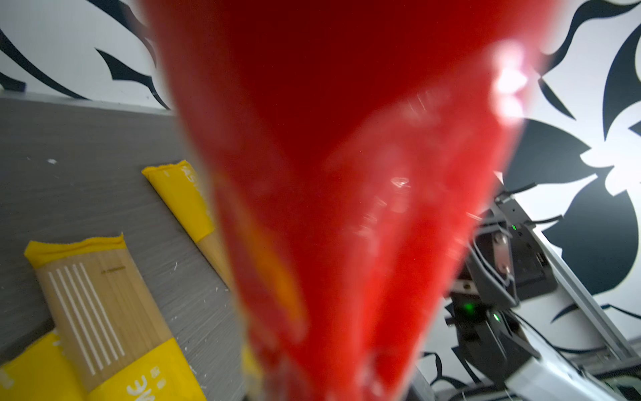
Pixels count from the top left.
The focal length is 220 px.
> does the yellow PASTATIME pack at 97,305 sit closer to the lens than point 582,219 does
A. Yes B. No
A
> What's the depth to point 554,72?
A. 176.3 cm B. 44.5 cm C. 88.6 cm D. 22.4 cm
B
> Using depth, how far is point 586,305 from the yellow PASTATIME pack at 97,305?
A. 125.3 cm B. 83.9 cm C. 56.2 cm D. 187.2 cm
B
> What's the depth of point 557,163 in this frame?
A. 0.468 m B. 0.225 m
A
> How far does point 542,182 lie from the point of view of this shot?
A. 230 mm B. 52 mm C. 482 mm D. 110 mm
C
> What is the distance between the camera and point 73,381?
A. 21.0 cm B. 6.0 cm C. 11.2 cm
A
